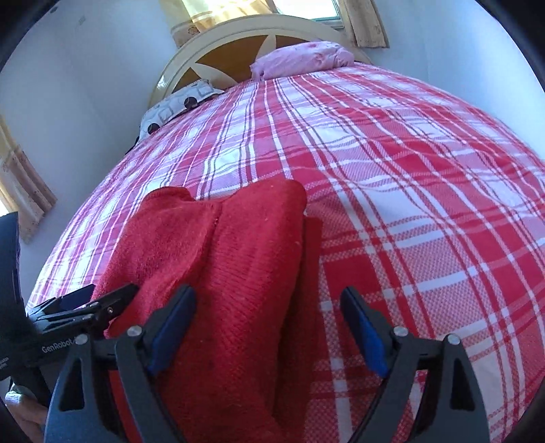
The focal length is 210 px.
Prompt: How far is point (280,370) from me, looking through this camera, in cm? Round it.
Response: 9 cm

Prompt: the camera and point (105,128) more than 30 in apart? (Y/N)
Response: Y

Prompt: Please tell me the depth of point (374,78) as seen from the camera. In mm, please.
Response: 487 mm

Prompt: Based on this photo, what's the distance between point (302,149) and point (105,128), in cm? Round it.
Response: 218 cm

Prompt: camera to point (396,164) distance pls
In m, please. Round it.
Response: 0.17 m

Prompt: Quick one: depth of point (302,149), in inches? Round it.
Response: 10 in

